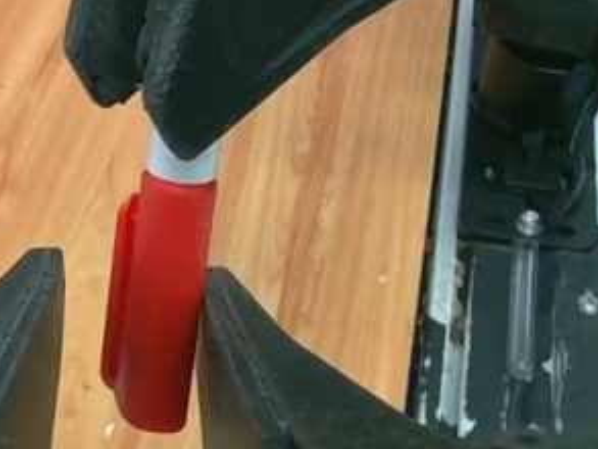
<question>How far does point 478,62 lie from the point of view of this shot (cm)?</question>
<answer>57.6 cm</answer>
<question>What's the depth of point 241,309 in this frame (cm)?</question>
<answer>11.8 cm</answer>
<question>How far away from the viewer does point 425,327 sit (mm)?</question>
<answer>477 mm</answer>
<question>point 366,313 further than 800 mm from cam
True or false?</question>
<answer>false</answer>
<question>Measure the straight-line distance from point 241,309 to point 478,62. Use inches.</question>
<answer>19.1 in</answer>
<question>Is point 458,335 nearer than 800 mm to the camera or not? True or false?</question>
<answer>true</answer>
